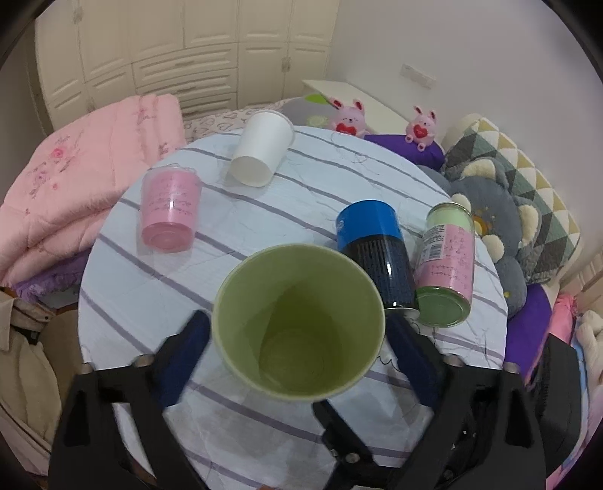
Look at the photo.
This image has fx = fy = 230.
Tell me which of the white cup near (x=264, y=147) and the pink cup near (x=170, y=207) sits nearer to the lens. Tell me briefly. The pink cup is nearer the lens.
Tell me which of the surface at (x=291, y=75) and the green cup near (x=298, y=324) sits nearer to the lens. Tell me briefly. The green cup near (x=298, y=324) is nearer the lens.
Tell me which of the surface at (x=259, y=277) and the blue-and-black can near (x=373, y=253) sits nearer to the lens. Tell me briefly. The surface at (x=259, y=277) is nearer the lens.
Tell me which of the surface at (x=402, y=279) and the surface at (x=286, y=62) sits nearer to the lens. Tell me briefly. The surface at (x=402, y=279) is nearer the lens.
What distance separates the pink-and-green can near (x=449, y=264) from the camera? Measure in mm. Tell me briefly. It's roughly 175 mm from the lens.
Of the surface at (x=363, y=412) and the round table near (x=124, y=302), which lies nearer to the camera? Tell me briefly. The surface at (x=363, y=412) is closer.
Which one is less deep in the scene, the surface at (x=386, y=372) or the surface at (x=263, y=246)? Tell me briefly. It looks like the surface at (x=386, y=372) is nearer.
